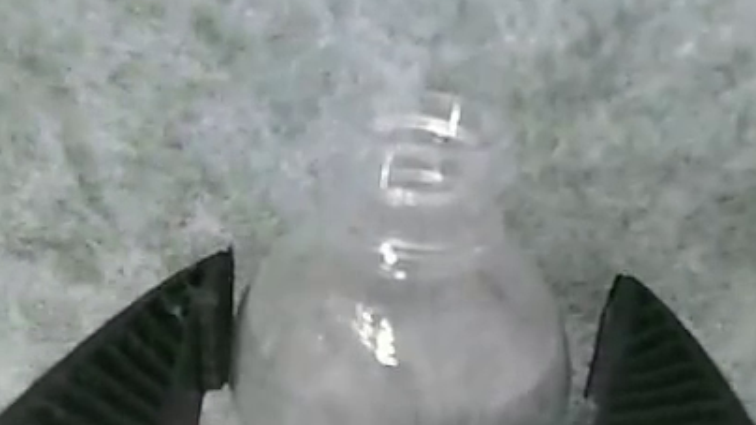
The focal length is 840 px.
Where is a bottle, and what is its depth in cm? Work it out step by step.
Position in the image: (399, 373)
Opposite edges: (236, 344), (565, 349)
Size in the image = sqrt((565 - 236)^2 + (349 - 344)^2) = 329 px
Real size ≈ 4.7 cm
Distance = focal length * real size / size in the image = 840 * 4.7 / 329 = 12.0 cm
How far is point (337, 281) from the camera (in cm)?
11.7
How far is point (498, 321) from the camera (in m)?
0.119
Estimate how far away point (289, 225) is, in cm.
12.1
